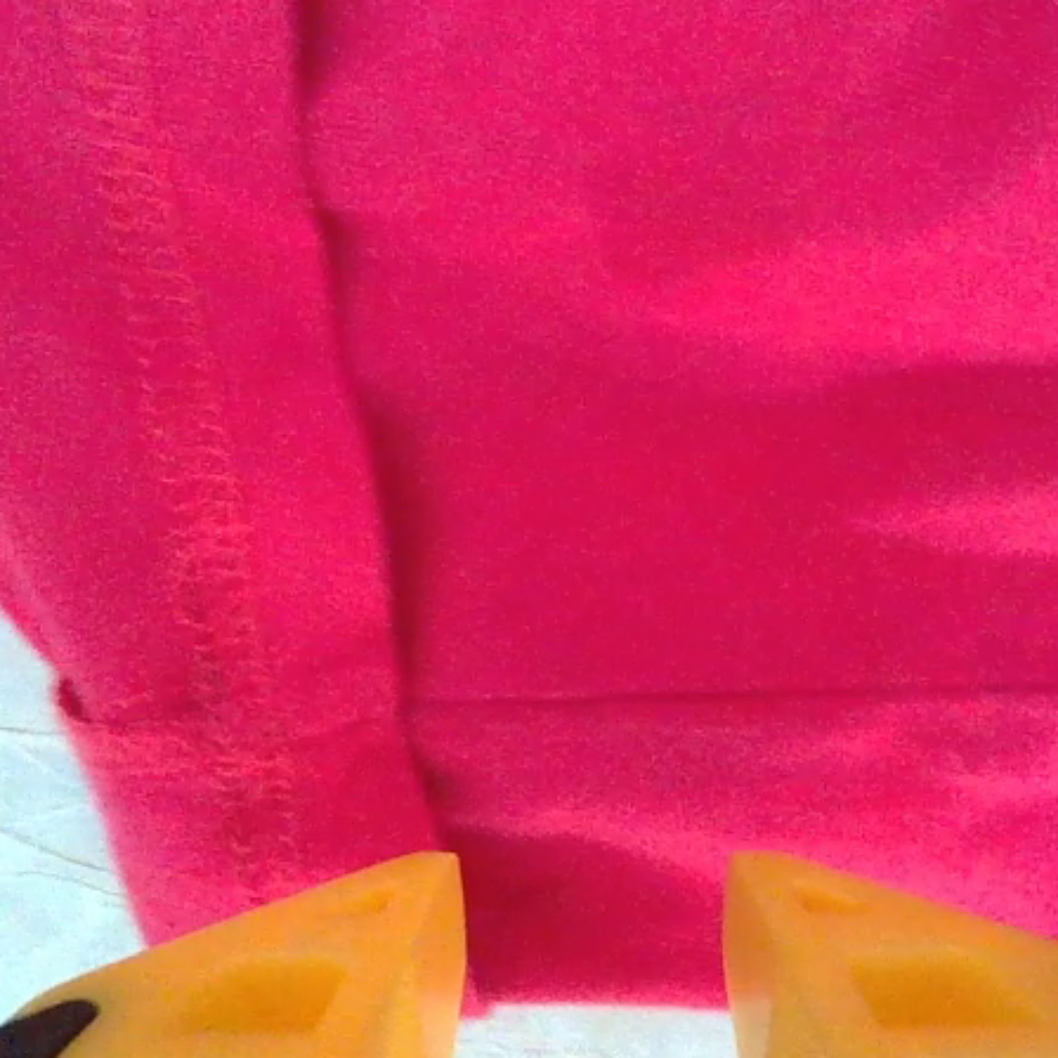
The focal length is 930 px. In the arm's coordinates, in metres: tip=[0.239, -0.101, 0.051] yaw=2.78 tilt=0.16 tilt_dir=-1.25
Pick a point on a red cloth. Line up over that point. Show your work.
Red cloth: pixel (596, 435)
Spot straight below the gripper: (613, 762)
Offset right in the image ~ -0.003 m
Offset up in the image ~ 0.041 m
Image right, in the arm's axes = (cos(yaw), sin(yaw)) = (cos(2.78), sin(2.78)) = (-0.935, 0.354)
Image up, in the arm's axes = (-sin(yaw), cos(yaw)) = (-0.354, -0.935)
Move = offset right * image right + offset up * image up = -0.003 * (-0.935, 0.354) + 0.041 * (-0.354, -0.935) = (-0.012, -0.039) m
New position = tip + move = (0.239, -0.101) + (-0.012, -0.039) = (0.227, -0.140) m
Distance to move = sqrt((-0.012)**2 + (-0.039)**2) = 0.041 m
Lined up before the move (within 0.02 m)? 0.041 >= 0.02, so no
